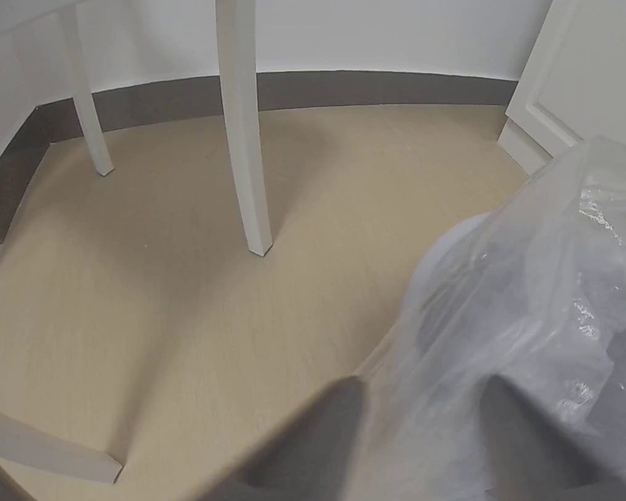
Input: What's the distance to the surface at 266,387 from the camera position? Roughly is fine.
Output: 0.36 m.
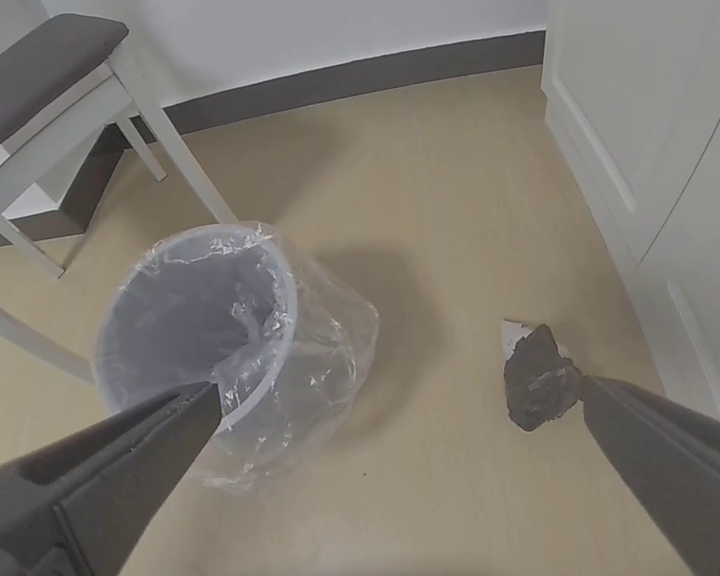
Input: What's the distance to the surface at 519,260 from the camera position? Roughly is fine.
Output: 0.58 m.
